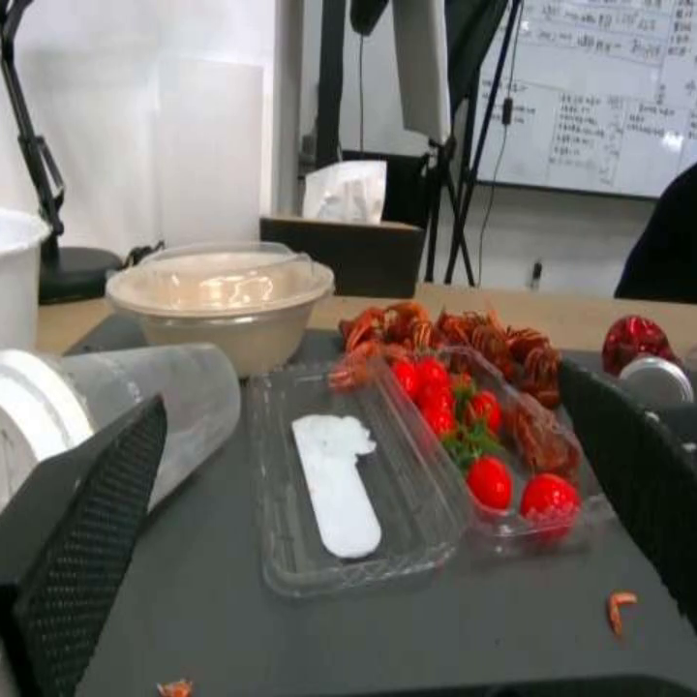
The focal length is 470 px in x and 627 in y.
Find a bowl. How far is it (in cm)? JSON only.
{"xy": [266, 308], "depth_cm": 38.3}
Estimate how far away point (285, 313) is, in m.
0.400
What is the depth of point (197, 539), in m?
0.258
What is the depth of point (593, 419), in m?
0.101
